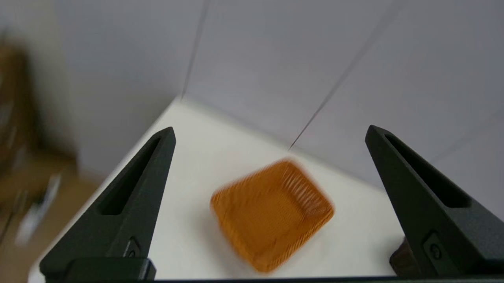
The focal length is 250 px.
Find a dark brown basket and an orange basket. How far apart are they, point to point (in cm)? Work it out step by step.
Dark brown basket: pixel (401, 261), depth ≈ 69.5 cm
Orange basket: pixel (271, 214), depth ≈ 67.7 cm
Difference in the image plane ≈ 38.5 cm
Depth difference = 69.5 - 67.7 = 1.8 cm
Total distance = sqrt(difference in the image plane^2 + depth difference^2) = sqrt(38.5^2 + 1.8^2) = 38.5 cm
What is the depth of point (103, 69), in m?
0.80
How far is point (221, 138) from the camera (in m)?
0.79
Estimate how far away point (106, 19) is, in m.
0.68
